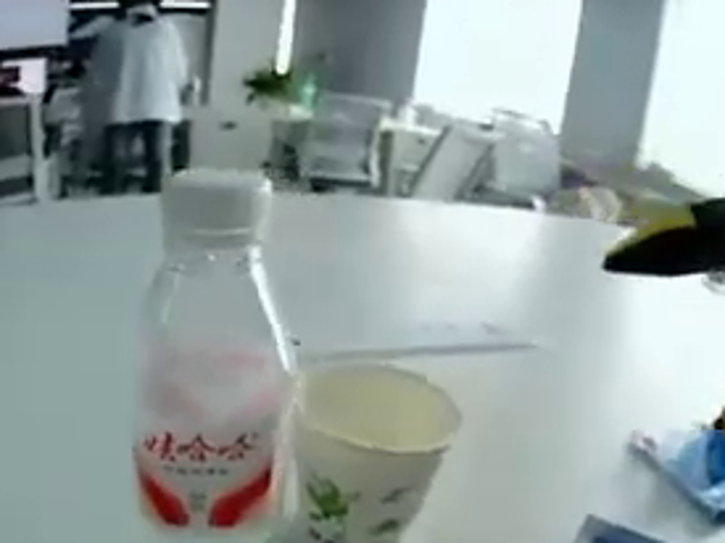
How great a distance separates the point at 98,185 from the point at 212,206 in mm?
2753

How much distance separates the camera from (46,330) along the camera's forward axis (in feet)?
1.372

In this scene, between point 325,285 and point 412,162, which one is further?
point 412,162

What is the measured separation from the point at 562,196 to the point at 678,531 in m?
2.105

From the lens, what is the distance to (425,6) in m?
4.330

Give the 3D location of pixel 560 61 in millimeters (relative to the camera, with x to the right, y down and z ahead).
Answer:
(1235, -1369, 3215)

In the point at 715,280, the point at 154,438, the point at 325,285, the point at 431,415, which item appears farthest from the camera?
the point at 715,280

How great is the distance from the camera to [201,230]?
14.9cm

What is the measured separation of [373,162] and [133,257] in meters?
2.870

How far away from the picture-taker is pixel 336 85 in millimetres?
5521

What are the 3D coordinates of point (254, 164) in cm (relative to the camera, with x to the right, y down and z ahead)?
(-60.4, -63.1, 316.5)

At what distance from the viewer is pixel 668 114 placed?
99.10 inches

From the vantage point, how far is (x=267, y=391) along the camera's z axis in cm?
16.5

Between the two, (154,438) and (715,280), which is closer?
(154,438)

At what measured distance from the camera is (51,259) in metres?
0.584

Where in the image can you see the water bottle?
(217, 428)

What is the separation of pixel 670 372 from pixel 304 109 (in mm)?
3071

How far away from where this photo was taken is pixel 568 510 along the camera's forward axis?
0.985 feet
